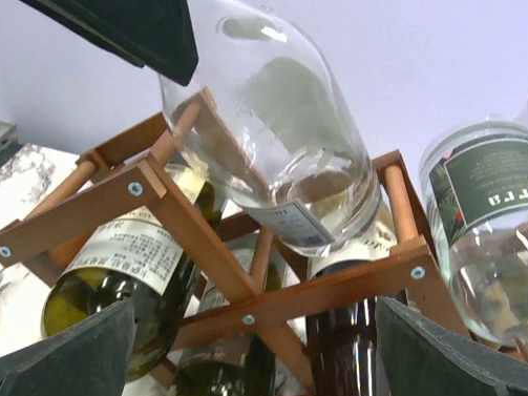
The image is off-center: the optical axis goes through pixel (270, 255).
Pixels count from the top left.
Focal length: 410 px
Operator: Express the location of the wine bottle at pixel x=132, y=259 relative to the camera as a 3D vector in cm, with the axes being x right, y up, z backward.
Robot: (-7.5, -0.3, -22.5)
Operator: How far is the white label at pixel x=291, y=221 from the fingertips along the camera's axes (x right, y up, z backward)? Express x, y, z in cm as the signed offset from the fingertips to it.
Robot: (1.9, 4.0, -9.7)
